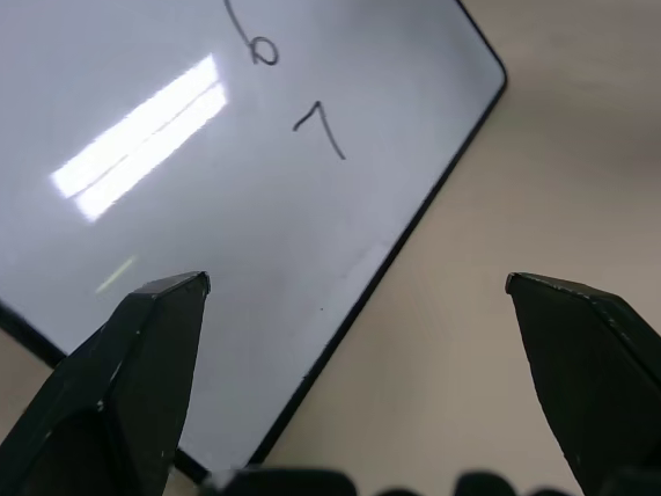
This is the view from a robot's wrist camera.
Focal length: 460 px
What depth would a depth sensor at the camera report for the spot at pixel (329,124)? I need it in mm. 208 millimetres
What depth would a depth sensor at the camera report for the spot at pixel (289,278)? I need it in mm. 182 millimetres
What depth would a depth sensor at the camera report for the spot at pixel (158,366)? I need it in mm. 72 millimetres
